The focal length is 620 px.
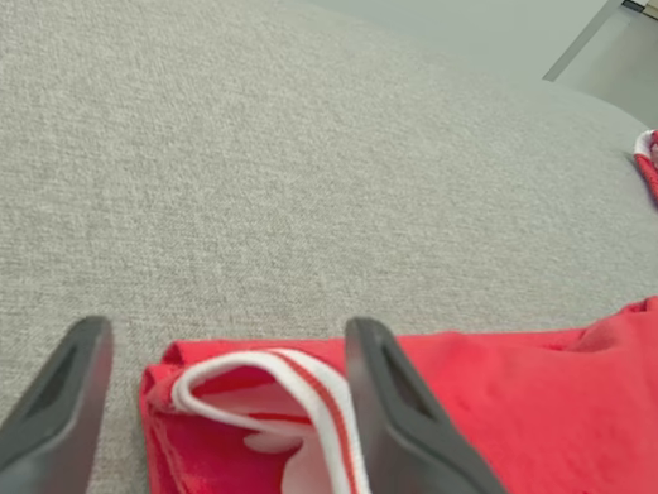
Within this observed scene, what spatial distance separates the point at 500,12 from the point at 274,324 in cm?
74.5

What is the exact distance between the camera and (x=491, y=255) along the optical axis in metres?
0.254

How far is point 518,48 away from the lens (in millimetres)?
873

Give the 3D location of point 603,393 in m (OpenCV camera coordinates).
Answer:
(0.073, 0.040, 0.179)

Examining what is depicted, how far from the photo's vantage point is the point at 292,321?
174 mm

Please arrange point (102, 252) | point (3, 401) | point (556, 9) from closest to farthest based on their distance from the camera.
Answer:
point (3, 401) < point (102, 252) < point (556, 9)

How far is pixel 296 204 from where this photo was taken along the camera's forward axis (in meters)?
0.211

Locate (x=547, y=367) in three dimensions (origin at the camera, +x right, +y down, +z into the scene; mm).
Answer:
(58, 33, 178)

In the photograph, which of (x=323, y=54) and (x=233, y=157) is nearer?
(x=233, y=157)

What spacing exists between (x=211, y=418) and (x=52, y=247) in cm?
6.3

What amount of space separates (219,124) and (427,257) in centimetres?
8.8

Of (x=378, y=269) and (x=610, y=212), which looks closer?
(x=378, y=269)

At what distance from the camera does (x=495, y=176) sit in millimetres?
311

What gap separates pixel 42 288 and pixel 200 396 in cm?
4.9

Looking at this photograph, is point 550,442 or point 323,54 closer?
point 550,442

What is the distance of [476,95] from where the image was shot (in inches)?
15.57

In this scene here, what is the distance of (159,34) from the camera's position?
0.820 ft

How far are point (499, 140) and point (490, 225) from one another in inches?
3.66

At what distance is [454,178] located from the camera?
284 mm

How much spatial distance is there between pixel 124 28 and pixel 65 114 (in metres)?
0.072

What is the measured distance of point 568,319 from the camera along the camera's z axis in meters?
0.254

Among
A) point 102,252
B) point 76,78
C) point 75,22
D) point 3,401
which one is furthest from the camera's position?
point 75,22

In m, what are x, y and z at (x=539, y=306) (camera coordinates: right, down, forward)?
(0.078, 0.023, 0.249)
